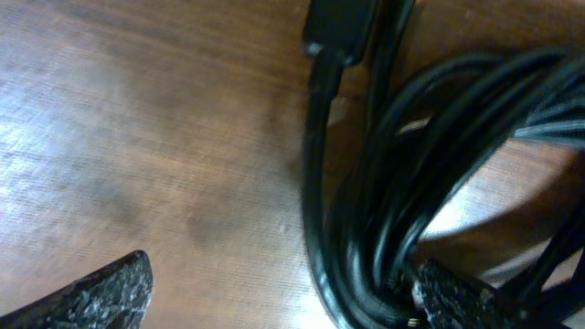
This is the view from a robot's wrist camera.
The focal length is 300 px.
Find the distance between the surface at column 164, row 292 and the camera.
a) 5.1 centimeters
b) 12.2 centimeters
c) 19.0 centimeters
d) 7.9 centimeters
b
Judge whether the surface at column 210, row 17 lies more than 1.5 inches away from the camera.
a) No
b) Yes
b
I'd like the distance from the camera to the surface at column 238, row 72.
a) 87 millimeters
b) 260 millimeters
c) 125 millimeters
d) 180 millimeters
a
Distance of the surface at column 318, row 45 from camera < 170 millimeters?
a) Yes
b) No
a
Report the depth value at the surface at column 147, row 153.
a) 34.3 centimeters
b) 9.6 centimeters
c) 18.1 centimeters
b
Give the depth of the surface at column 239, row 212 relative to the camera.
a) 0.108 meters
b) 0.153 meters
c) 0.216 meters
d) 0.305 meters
a
